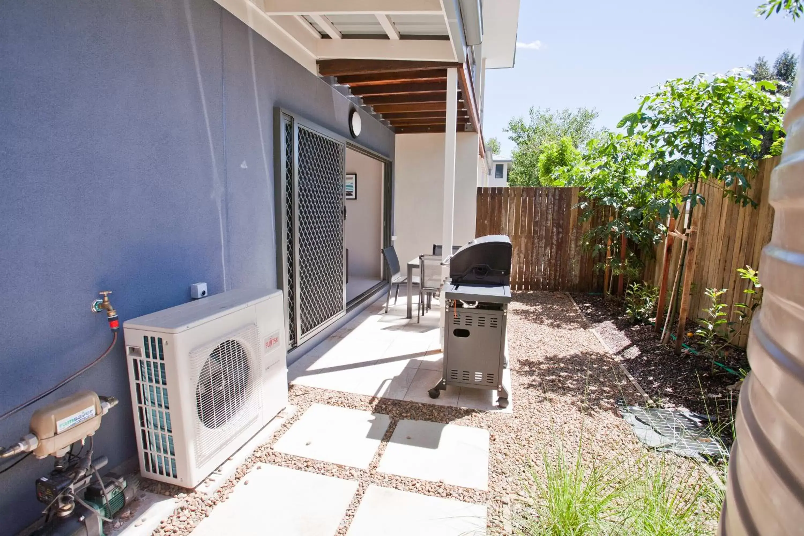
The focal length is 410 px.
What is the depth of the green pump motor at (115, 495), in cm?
172.8
